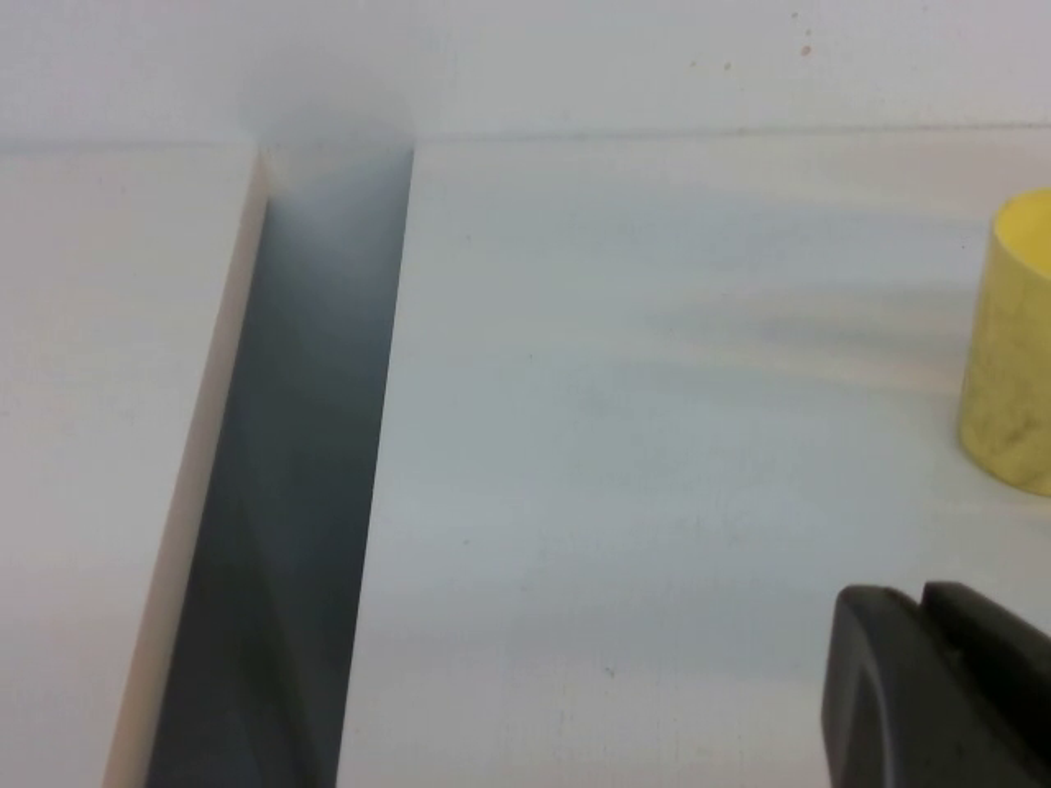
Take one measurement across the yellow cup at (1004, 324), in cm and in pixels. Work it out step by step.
Actual span ~ 9.4 cm
Edge pixels: (1004, 204), (1004, 481)
Span in the image = 481 - 204 = 277 px
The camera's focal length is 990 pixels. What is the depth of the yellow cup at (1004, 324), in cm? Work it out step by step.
Depth = focal length * actual span / span in the image = 990 * 9.4 / 277 = 33.6 cm
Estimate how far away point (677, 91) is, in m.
0.576
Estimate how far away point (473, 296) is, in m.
0.459
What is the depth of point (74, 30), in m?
0.558
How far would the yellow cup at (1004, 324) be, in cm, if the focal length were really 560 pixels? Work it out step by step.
Depth = focal length * actual span / span in the image = 560 * 9.4 / 277 = 19.0 cm
